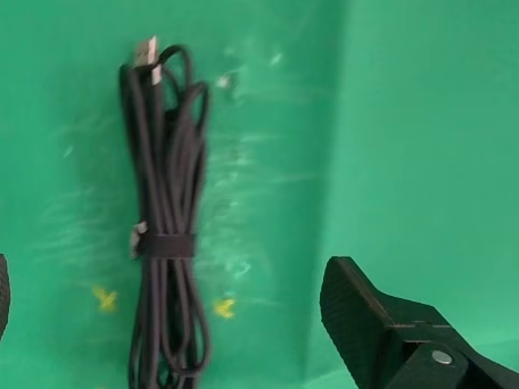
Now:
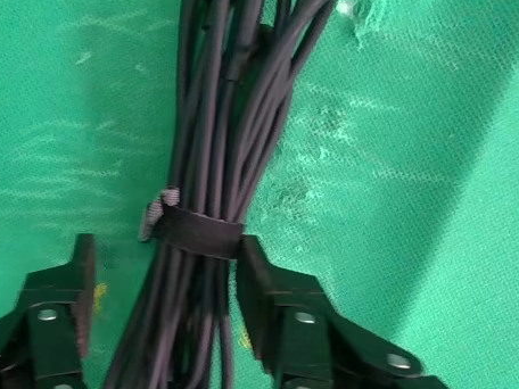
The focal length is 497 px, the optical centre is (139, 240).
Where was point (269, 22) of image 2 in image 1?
[173, 106]
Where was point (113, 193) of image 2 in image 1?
[106, 231]
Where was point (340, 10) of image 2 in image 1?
[219, 85]
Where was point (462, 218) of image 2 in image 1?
[340, 197]
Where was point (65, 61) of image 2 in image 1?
[57, 156]
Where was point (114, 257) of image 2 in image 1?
[116, 273]
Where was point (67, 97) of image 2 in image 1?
[63, 177]
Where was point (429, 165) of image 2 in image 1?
[307, 167]
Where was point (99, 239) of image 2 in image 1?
[104, 262]
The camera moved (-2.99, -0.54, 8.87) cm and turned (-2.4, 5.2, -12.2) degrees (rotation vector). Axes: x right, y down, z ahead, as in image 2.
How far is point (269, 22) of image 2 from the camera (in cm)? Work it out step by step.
Same point in image 1: (173, 106)
Lens distortion: small
Corrected for the turn = (173, 106) rotated by (2.4, -5.2, 12.2) degrees = (158, 90)
Shift in x = 158 - 269 = -111 px
Pixels from centre = 158 - 139 = 19 px
Depth = (focal length * move right - pixels from centre * move ahead) / shift = (497 * (-2.99) - 19 * 8.87) / (-111) = (-1486.03 - 168.53) / (-111) = -1654.56 / (-111) = 14.9 cm
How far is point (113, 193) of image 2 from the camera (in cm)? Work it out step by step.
Same point in image 1: (106, 231)
Lens distortion: small
Corrected for the turn = (106, 231) rotated by (2.4, -5.2, 12.2) degrees = (65, 198)
Shift in x = 65 - 113 = -48 px
Pixels from centre = 65 - 139 = -74 px
Depth = (focal length * move right - pixels from centre * move ahead) / shift = (497 * (-2.99) - (-74) * 8.87) / (-48) = (-1486.03 - (-656.38)) / (-48) = -829.65 / (-48) = 17.3 cm
